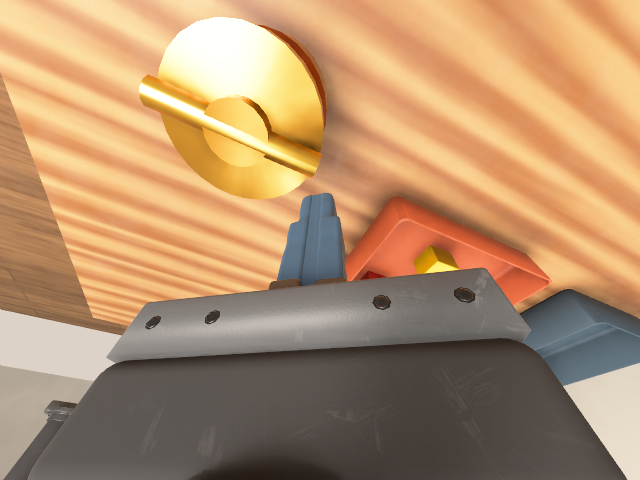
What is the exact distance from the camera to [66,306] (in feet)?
5.940

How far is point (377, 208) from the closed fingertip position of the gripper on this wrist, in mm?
142

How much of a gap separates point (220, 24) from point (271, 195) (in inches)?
3.56

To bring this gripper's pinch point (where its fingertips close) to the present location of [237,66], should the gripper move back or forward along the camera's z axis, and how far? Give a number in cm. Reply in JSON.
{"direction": "back", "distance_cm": 3.7}

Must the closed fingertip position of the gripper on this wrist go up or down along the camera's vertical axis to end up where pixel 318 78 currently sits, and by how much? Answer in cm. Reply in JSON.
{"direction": "up", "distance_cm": 9.0}

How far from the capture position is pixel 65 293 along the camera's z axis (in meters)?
1.698

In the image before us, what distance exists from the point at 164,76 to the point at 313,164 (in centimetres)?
9.0

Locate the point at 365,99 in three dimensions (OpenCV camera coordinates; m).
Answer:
(0.041, -0.126, 0.205)

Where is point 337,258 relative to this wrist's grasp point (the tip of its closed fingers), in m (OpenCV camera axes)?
(0.007, 0.030, -0.057)

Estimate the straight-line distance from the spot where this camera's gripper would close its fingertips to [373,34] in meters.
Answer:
0.146

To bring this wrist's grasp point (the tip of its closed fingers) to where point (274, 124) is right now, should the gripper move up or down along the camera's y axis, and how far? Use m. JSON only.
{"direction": "up", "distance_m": 0.044}

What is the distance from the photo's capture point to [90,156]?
0.249 metres

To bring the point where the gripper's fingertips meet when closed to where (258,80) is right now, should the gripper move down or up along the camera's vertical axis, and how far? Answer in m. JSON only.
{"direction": "up", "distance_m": 0.061}

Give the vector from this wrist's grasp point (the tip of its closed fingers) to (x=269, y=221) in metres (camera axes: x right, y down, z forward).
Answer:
(-0.065, -0.002, 0.142)

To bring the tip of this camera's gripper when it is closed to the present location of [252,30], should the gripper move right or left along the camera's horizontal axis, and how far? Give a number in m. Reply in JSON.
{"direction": "left", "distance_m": 0.032}

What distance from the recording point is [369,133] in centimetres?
22.3

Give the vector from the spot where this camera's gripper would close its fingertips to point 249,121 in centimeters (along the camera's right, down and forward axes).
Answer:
(-3.7, -4.1, -3.2)

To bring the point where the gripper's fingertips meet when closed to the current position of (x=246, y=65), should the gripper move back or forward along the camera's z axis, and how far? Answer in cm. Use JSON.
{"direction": "back", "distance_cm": 3.7}

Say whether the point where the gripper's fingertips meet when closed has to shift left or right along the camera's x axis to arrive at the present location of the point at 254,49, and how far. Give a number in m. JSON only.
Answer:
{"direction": "left", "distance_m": 0.032}

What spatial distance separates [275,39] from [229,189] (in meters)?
0.091
